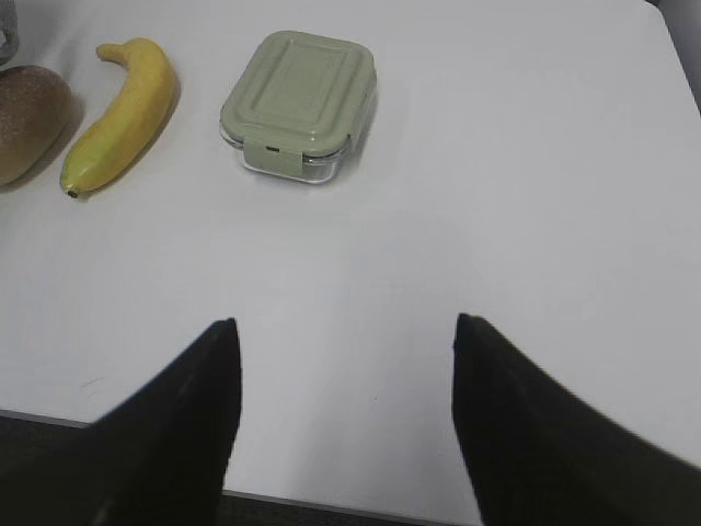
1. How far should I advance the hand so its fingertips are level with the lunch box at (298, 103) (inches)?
13.1
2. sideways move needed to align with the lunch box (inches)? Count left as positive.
1.3
